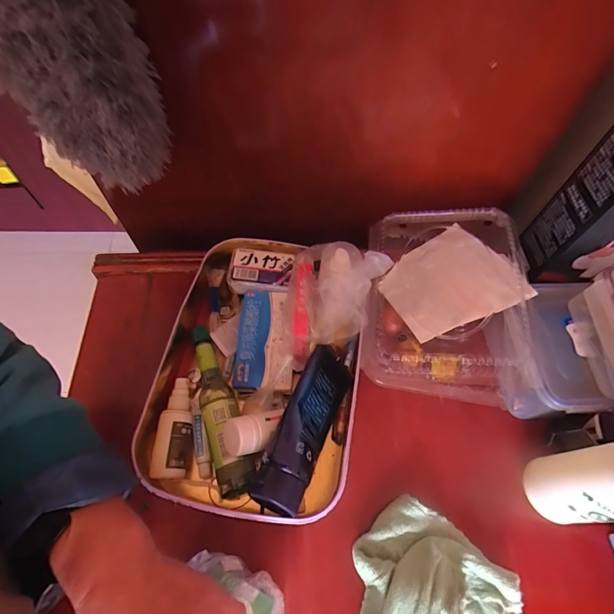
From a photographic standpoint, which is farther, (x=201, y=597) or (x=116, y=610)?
(x=201, y=597)

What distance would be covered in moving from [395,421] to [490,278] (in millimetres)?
201

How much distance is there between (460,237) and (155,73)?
1.230ft

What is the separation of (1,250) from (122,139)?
133.6 cm

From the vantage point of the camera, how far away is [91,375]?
1.418ft

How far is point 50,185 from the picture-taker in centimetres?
129.5

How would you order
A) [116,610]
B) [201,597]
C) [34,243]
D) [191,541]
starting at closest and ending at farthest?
[116,610] < [201,597] < [191,541] < [34,243]

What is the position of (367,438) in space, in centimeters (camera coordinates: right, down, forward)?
(6.9, 15.1, 41.8)

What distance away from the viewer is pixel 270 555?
357 millimetres

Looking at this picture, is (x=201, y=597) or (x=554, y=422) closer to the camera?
(x=201, y=597)

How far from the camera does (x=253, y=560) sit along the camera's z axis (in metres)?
0.356

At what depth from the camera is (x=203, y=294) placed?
45.3 centimetres

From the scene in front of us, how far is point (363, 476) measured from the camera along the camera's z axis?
0.401 metres

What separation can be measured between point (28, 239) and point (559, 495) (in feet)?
5.239

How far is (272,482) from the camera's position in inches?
12.21

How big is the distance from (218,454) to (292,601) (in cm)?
15.1

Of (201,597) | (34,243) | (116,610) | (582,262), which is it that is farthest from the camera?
(34,243)

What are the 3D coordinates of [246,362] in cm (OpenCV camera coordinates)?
(-6.8, 6.2, 40.9)

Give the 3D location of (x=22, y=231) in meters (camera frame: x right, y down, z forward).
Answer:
(-0.990, -0.264, 1.269)

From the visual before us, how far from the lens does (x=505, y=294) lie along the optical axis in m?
0.414

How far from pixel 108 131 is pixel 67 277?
4.438 ft

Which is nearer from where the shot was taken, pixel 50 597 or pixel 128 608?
pixel 128 608

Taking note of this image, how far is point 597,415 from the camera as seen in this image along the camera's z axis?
0.373 metres
